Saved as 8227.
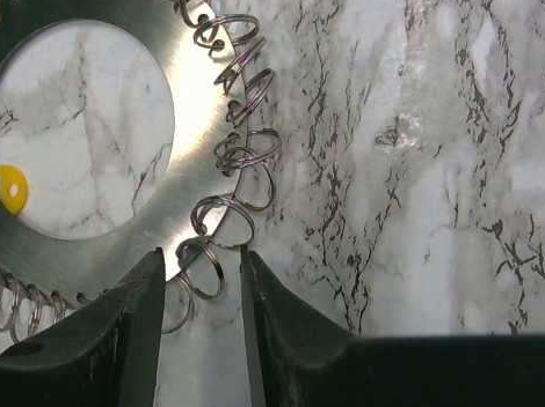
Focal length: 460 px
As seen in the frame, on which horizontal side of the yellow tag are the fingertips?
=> right
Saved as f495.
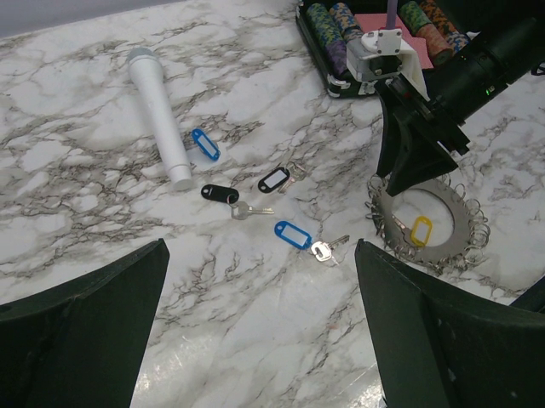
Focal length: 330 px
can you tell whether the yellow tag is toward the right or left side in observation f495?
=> right
